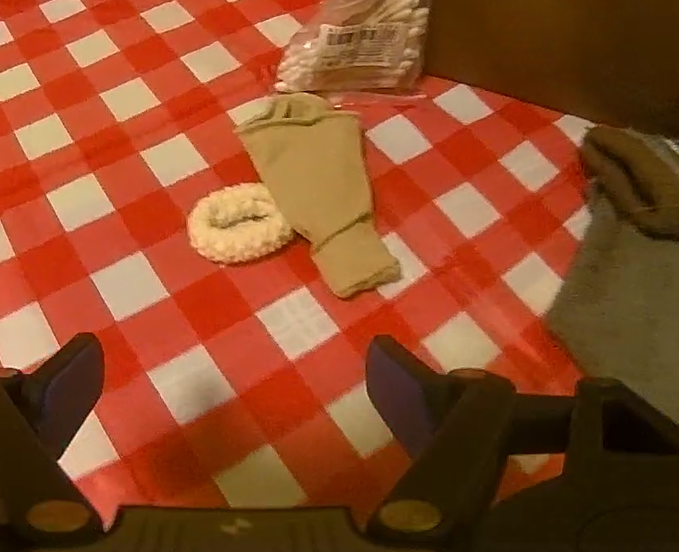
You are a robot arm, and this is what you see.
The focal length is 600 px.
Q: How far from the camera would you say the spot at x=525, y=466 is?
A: Roughly 0.237 meters.
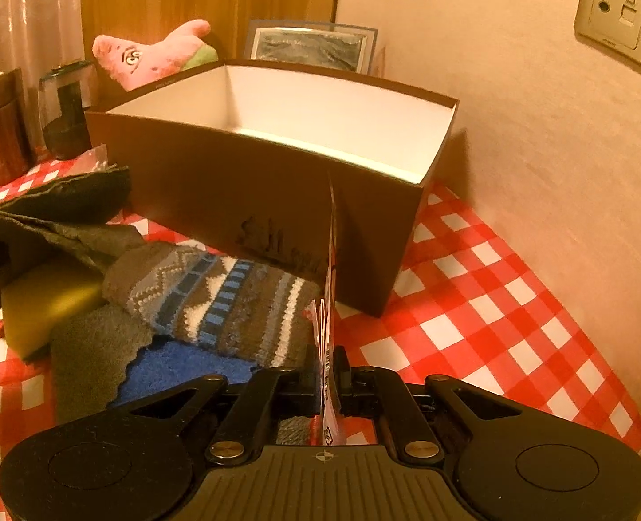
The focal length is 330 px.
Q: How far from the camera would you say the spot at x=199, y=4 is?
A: Roughly 0.442 meters.
